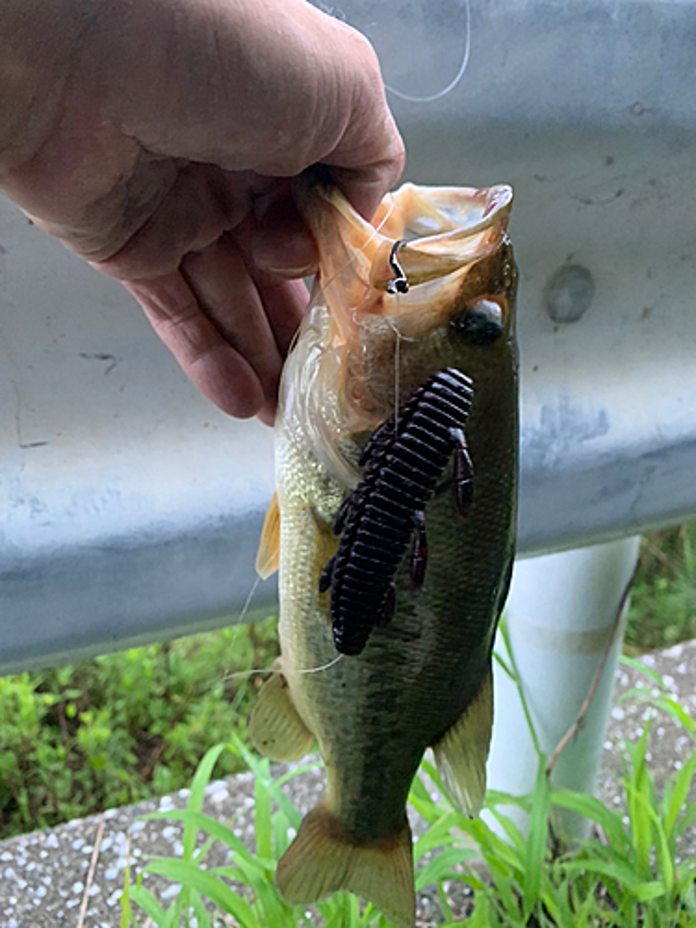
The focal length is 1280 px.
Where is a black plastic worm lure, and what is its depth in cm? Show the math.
Position in the image: (398, 505)
Edge pixels: (338, 650), (453, 368)
Apparent size = sqrt((453 - 338)^2 + (650 - 368)^2) = 305 px
Real size ≈ 9.5 cm
Distance = focal length * real size / apparent size = 1280 * 9.5 / 305 = 39.9 cm
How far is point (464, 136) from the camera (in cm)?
50.7
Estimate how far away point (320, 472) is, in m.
0.457
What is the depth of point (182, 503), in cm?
50.9
